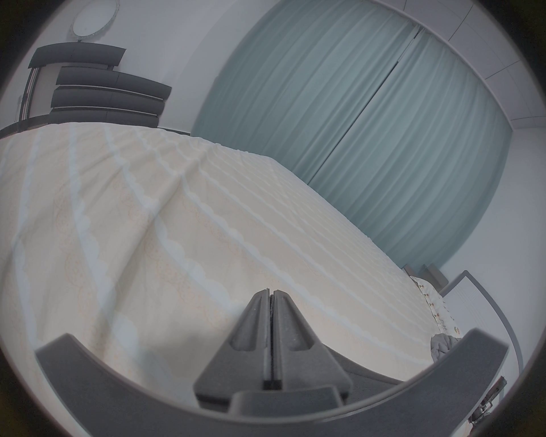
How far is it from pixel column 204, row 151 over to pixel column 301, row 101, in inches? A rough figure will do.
Between pixel column 204, row 151 and pixel column 301, row 101, the distance is 49 in.

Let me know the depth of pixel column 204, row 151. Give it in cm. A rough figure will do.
Pixel column 204, row 151 appears at a camera distance of 37 cm.

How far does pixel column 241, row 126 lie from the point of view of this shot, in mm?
The distance from the camera to pixel column 241, row 126 is 1383 mm.

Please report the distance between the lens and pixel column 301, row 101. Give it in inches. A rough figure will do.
Seen from the camera, pixel column 301, row 101 lies at a depth of 44 in.

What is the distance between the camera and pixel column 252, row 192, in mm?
The distance from the camera to pixel column 252, row 192 is 346 mm.

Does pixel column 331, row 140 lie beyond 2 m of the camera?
No

